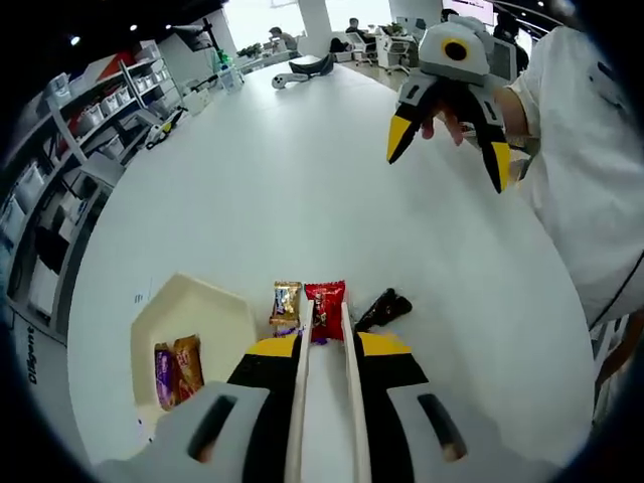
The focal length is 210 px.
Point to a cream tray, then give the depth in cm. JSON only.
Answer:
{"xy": [205, 307], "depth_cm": 19.3}

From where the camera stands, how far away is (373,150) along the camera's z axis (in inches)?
11.56

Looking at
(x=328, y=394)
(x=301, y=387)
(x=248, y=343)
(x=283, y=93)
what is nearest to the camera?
(x=301, y=387)

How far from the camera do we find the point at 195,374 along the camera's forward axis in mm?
145

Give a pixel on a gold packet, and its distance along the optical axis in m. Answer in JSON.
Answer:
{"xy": [286, 302], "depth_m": 0.185}

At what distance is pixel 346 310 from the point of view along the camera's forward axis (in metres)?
0.139

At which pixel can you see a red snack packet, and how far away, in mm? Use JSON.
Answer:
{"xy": [325, 310], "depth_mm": 146}

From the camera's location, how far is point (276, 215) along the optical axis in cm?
25.3

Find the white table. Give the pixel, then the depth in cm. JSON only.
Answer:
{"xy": [302, 191], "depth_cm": 26.8}

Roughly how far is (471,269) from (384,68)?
442.8 centimetres

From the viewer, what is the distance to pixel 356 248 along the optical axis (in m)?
0.210

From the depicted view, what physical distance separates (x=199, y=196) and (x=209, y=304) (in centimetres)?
21.3

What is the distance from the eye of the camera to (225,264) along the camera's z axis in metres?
0.228

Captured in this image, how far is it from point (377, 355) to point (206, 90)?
49.68 inches

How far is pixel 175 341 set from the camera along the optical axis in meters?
0.168

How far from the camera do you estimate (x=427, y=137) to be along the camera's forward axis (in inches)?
7.98

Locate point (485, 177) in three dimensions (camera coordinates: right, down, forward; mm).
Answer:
(228, -90, 232)

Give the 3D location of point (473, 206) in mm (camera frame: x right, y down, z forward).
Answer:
(178, -41, 211)

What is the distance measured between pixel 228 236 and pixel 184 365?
16.5cm

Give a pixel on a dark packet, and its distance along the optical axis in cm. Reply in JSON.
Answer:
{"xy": [382, 309], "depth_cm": 16.4}

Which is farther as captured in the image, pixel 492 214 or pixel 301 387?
pixel 492 214

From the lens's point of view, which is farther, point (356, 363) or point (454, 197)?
point (454, 197)
